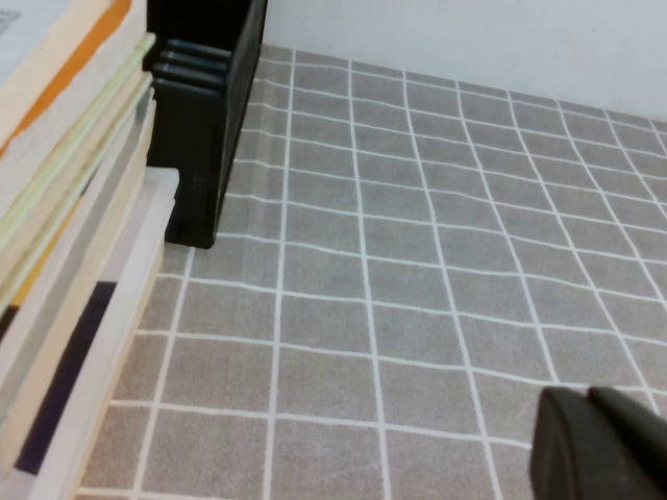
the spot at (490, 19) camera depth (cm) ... 52.9
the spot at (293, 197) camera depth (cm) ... 39.1
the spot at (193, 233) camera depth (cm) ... 33.1
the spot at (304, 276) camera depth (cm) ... 34.0
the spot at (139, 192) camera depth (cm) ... 28.7
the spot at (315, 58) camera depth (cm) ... 54.2
